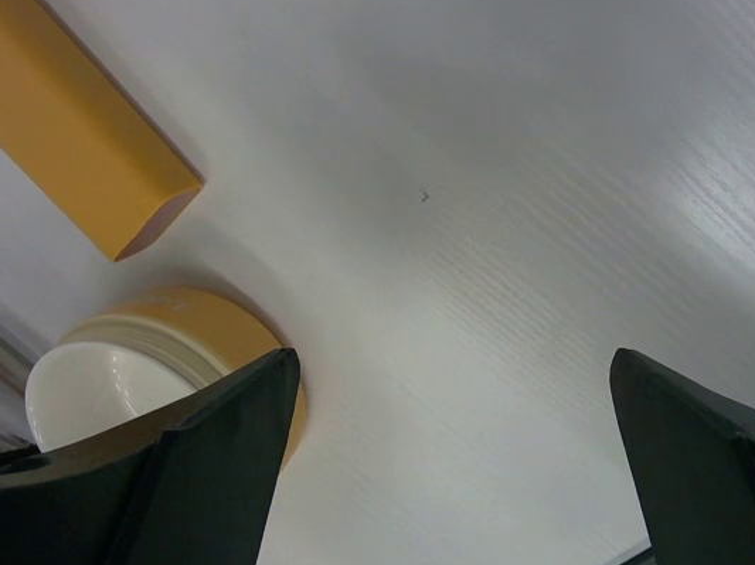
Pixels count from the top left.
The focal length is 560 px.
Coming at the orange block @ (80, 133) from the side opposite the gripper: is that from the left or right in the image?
Left

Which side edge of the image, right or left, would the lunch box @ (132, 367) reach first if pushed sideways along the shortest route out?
Left

